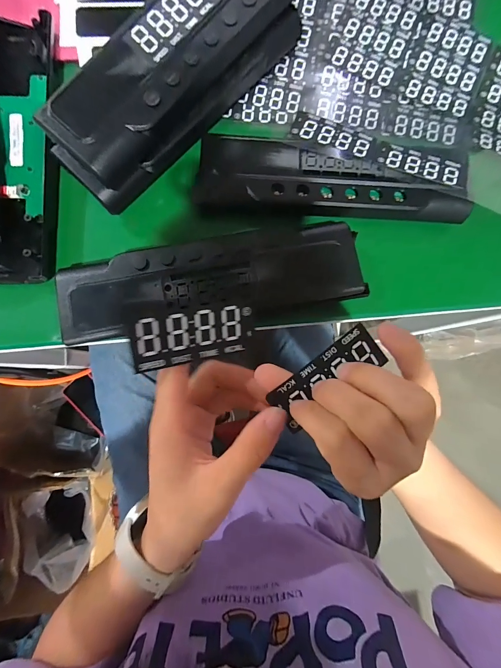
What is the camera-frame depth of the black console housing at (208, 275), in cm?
25.6
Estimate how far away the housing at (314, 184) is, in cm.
27.1
